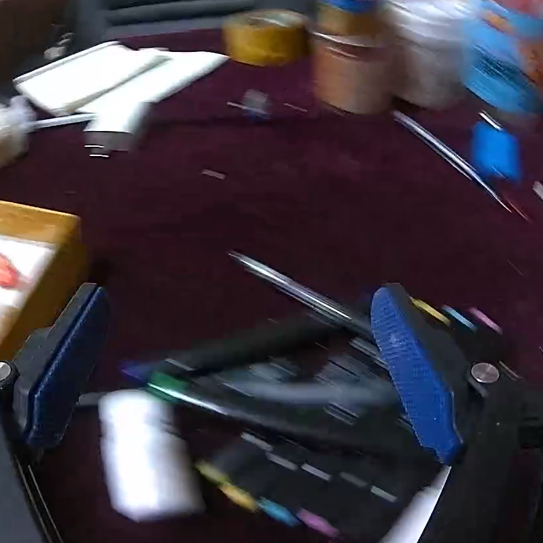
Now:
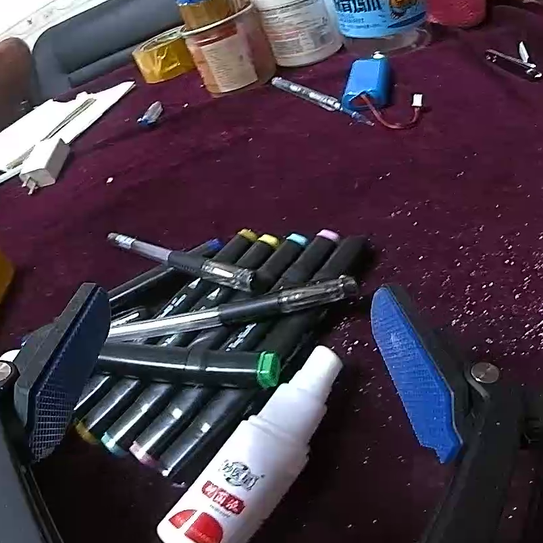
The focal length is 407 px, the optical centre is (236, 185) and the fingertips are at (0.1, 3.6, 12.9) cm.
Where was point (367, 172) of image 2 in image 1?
[500, 256]
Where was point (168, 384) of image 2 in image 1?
[333, 451]
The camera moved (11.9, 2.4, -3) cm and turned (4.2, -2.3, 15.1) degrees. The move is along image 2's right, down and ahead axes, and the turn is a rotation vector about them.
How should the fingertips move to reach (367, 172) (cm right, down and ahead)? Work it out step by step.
Same point in image 1: (500, 256)
Lens distortion: too large to triangulate
Estimated depth: about 25.5 cm
Right of the camera: about 8.5 cm
Down from the camera: about -0.8 cm
Offset = (right, down, depth) - fingertips = (8.5, -0.8, 25.5) - (0.1, 3.6, 12.9) = (8.4, -4.4, 12.6) cm
Between the fingers? no
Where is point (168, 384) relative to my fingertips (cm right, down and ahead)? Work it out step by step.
Same point in image 1: (333, 451)
Lens distortion: too large to triangulate
Estimated depth: about 16.6 cm
Right of the camera: about -3.1 cm
Down from the camera: about 9.0 cm
Offset = (right, down, depth) - fingertips = (-3.1, 9.0, 16.6) - (0.1, 3.6, 12.9) = (-3.2, 5.4, 3.7) cm
Between the fingers? no
